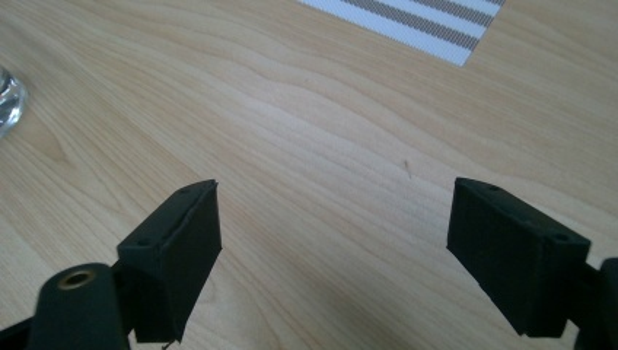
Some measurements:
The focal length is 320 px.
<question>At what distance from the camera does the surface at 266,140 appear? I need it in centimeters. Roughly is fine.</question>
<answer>17 centimeters.</answer>
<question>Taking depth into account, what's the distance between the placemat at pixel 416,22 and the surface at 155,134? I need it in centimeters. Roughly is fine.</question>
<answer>17 centimeters.</answer>
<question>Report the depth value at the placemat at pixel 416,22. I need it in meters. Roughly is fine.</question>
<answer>0.20 meters.</answer>
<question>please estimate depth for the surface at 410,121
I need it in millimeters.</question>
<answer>170 millimeters.</answer>
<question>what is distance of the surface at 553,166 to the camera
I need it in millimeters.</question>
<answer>153 millimeters.</answer>
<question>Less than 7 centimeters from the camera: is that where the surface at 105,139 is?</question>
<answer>No.</answer>
